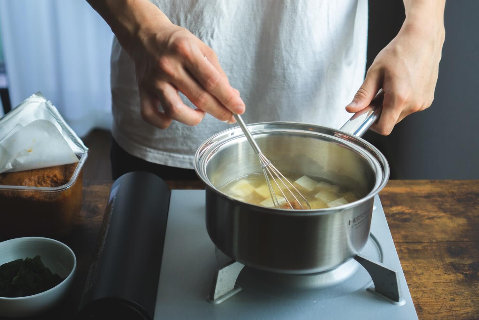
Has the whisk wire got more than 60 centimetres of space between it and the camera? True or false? true
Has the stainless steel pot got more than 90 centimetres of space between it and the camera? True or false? false
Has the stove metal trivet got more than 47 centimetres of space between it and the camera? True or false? true
